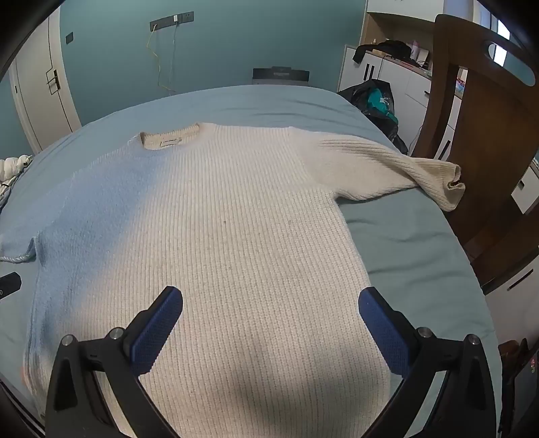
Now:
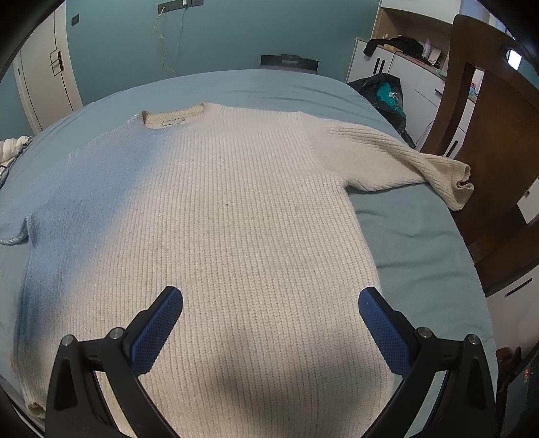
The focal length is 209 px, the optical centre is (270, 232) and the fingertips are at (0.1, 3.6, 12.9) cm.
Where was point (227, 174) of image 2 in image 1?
[223, 193]
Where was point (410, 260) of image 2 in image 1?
[403, 264]
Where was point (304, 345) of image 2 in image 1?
[300, 348]
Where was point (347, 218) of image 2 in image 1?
[338, 228]
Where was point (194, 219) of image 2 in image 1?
[195, 236]
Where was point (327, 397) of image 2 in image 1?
[326, 397]
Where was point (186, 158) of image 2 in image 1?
[184, 179]
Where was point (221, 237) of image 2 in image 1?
[221, 252]
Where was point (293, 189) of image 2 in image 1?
[286, 204]
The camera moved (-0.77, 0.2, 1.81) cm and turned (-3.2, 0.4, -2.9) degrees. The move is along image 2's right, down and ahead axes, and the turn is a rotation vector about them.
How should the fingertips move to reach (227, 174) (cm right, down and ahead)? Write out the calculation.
In image 1: (223, 193)
Lens distortion: small
With the camera's turn undone = (223, 193) rotated by (3.2, -0.4, 2.9) degrees = (223, 178)
Shift in x = 223 − 227 = -4 px, too small to triangulate
Estimated depth ≈ 27.5 cm
Right of the camera ≈ -6.0 cm
Down from the camera ≈ -7.9 cm
Offset = (right, down, depth) − fingertips = (-6.0, -7.9, 27.5) − (0.1, 3.6, 12.9) = (-6.1, -11.5, 14.6) cm
Is that point where the fingertips would close? no
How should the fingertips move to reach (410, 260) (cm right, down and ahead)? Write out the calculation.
In image 1: (403, 264)
Lens distortion: too large to triangulate
Estimated depth ≈ 24.5 cm
Right of the camera ≈ 19.7 cm
Down from the camera ≈ 4.0 cm
Offset = (right, down, depth) − fingertips = (19.7, 4.0, 24.5) − (0.1, 3.6, 12.9) = (19.6, 0.4, 11.6) cm
Is that point where the fingertips would close? no
